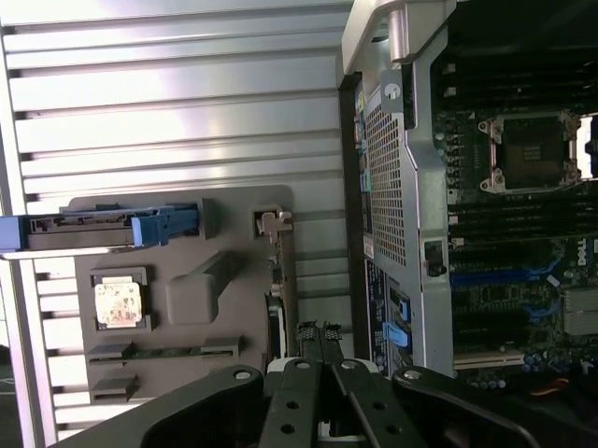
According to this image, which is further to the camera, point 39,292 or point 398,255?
point 39,292

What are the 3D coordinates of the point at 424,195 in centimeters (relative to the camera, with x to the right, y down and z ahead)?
(6.9, -1.8, 19.9)

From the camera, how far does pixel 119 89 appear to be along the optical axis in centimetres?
35.6

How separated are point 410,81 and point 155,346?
1.083ft

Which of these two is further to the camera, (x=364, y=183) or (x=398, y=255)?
(x=364, y=183)

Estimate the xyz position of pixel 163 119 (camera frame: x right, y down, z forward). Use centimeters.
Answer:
(-13.1, -10.7, 35.9)

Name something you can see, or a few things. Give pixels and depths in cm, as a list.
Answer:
- thin dark strip (277, 313): 29.5 cm
- bracket (273, 222): 24.2 cm

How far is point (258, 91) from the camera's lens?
35.7 centimetres

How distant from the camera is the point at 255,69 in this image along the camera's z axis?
35.5 cm

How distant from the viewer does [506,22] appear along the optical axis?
10.61 inches

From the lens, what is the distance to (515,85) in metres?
0.34

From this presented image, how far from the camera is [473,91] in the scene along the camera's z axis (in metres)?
0.34

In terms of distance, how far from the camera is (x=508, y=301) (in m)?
0.36

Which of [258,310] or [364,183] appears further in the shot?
[258,310]

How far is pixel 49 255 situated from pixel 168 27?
0.25 metres

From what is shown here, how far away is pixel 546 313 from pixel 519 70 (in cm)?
23.5

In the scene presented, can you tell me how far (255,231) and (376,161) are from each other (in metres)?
0.12

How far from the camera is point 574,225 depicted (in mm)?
349
